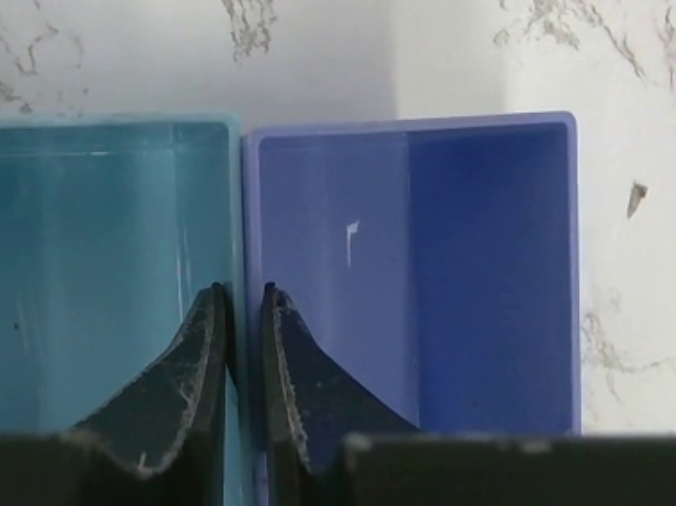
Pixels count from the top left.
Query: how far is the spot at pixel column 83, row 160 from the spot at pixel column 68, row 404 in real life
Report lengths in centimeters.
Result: 6.9cm or so.
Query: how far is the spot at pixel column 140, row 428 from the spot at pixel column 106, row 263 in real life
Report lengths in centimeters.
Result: 12.1cm or so.
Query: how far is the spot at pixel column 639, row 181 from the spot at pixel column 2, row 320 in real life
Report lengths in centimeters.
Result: 21.7cm or so.
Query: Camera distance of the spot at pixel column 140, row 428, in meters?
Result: Somewhere near 0.079m.
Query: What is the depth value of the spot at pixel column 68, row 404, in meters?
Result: Around 0.191m.
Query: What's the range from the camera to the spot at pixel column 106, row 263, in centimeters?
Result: I'd estimate 19.1cm.
